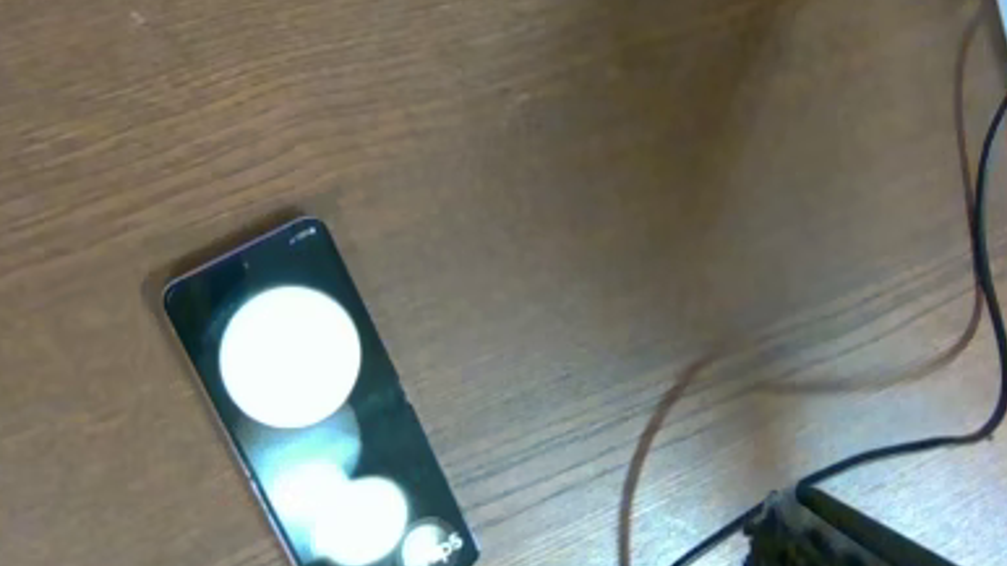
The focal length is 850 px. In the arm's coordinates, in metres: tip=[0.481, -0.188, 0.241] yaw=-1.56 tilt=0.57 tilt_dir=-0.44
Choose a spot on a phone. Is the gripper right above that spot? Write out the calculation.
Phone: at (270, 319)
Where the gripper would land: (207, 344)
Error right in the picture ≈ 0.024 m
Error up in the picture ≈ 0.010 m
Picture right, in the arm's axes = (cos(yaw), sin(yaw)) = (cos(-1.56), sin(-1.56)) = (0.011, -1.000)
Picture up, in the arm's axes = (-sin(yaw), cos(yaw)) = (1.000, 0.011)
Move = error right * picture right + error up * picture up = 0.024 * (0.011, -1.000) + 0.010 * (1.000, 0.011) = (0.010, -0.024) m
Goal = tip + move = (0.481, -0.188) + (0.010, -0.024) = (0.491, -0.212) m
Distance to move = sqrt(0.010^2 + (-0.024)^2) = 0.026 m
Lined up (within 0.02 m)? 0.026 >= 0.02, so no
